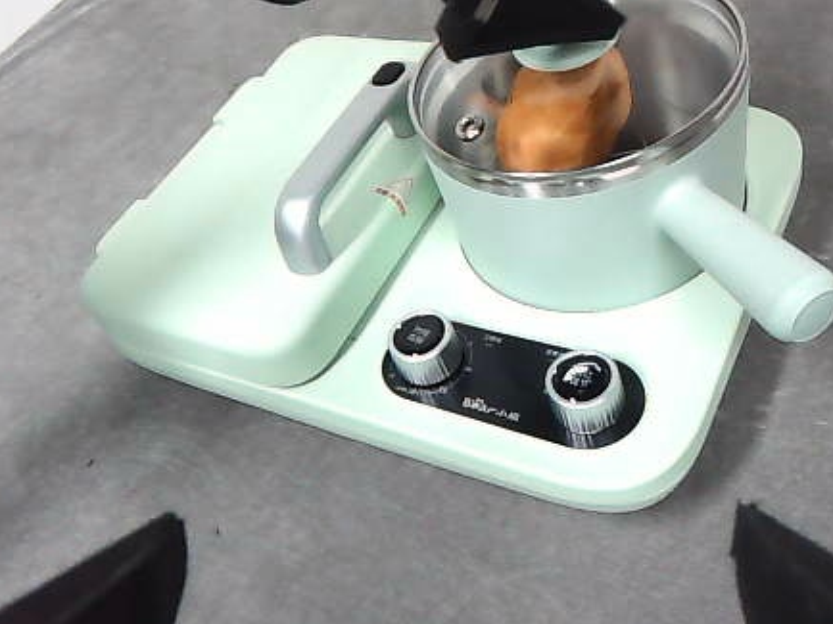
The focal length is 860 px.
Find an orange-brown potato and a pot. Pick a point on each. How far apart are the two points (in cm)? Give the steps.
Orange-brown potato: pixel (565, 118), depth ≈ 40.8 cm
Pot: pixel (603, 237), depth ≈ 38.5 cm
Gap across the image ≈ 6.0 cm
Depth gap = 40.8 - 38.5 = 2.3 cm
Total distance = √(gap across the image² + depth gap²) = √(6.0² + 2.3²) = 6.4 cm
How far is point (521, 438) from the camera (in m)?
0.39
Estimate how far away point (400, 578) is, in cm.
42.5
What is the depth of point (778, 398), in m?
0.44
